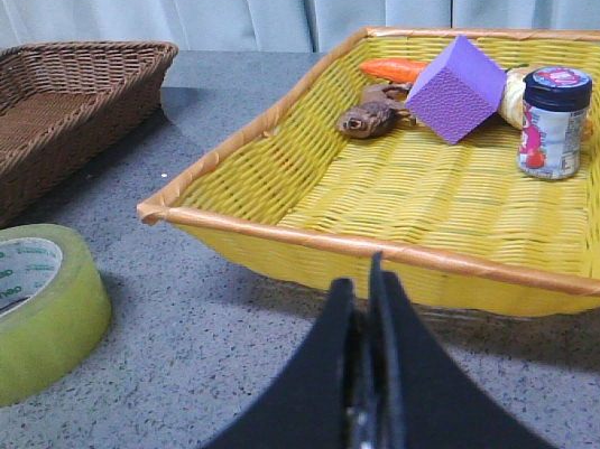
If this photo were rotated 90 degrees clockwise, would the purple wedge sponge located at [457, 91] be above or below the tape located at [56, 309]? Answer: below
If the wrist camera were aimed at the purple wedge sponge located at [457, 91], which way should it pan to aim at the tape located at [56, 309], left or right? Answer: left
